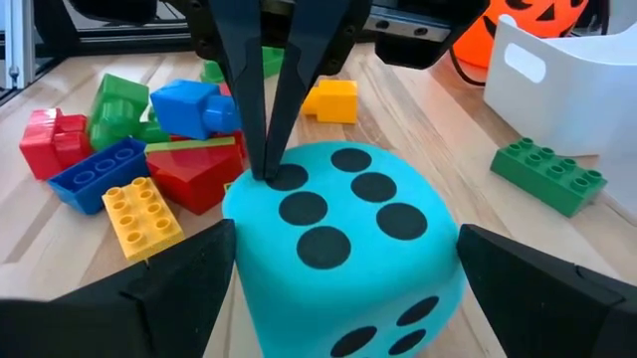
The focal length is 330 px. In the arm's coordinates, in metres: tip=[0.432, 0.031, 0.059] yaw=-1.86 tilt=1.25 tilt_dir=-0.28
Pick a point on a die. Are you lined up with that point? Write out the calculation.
Die: pixel (352, 273)
Where the gripper would land if lowered vertically: (350, 235)
Offset right in the image ≈ 0.000 m
Offset up in the image ≈ -0.017 m
Image right, in the arm's axes = (cos(yaw), sin(yaw)) = (cos(-1.86), sin(-1.86)) = (-0.285, -0.958)
Image up, in the arm's axes = (-sin(yaw), cos(yaw)) = (0.958, -0.285)
Move = offset right × image right + offset up × image up = 0.000 × (-0.285, -0.958) + (-0.017) × (0.958, -0.285) = (-0.016, 0.005) m
Goal = tip + move = (0.432, 0.031) + (-0.016, 0.005) = (0.416, 0.036) m
Distance to move = √((-0.016)² + 0.005²) = 0.017 m
Lined up (within 0.02 m)? 0.017 < 0.02, so yes
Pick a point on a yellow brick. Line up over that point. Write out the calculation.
Yellow brick: pixel (149, 232)
Where the gripper would land if lowered vertically: (350, 235)
Offset right in the image ≈ -0.110 m
Offset up in the image ≈ 0.053 m
Image right, in the arm's axes = (cos(yaw), sin(yaw)) = (cos(-1.86), sin(-1.86)) = (-0.285, -0.958)
Image up, in the arm's axes = (-sin(yaw), cos(yaw)) = (0.958, -0.285)
Move = offset right × image right + offset up × image up = -0.110 × (-0.285, -0.958) + 0.053 × (0.958, -0.285) = (0.082, 0.090) m
Goal = tip + move = (0.432, 0.031) + (0.082, 0.090) = (0.514, 0.121) m
Distance to move = √(0.082² + 0.090²) = 0.122 m
Lined up before the move (within 0.02 m)? 0.122 ≥ 0.02, so no
